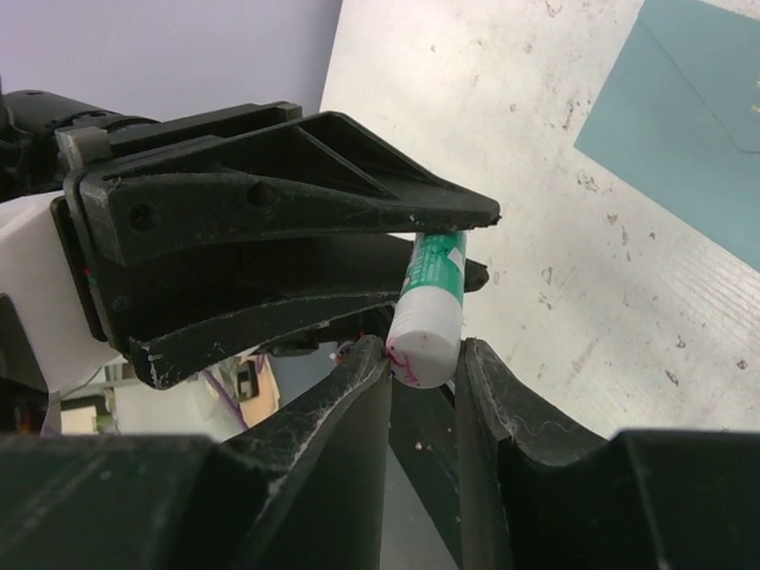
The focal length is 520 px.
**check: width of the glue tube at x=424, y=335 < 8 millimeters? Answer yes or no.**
no

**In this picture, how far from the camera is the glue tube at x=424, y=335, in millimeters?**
133

